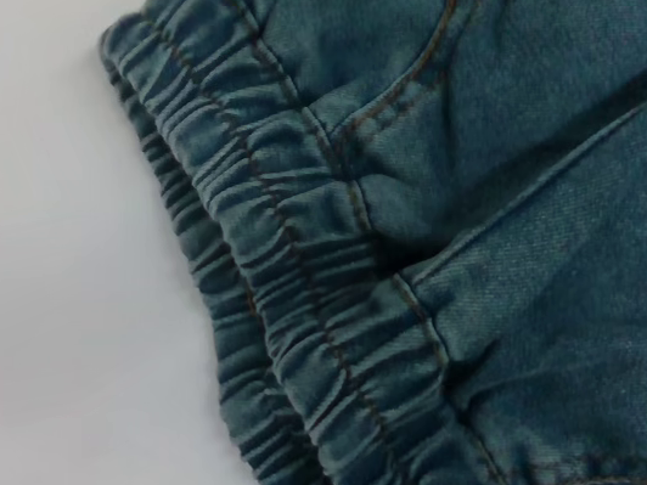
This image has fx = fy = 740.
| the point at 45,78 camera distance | 23.7 cm |
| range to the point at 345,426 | 19.5 cm |
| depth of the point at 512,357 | 20.2 cm |
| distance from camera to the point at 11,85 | 23.8 cm |
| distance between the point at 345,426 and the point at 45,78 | 14.4 cm |
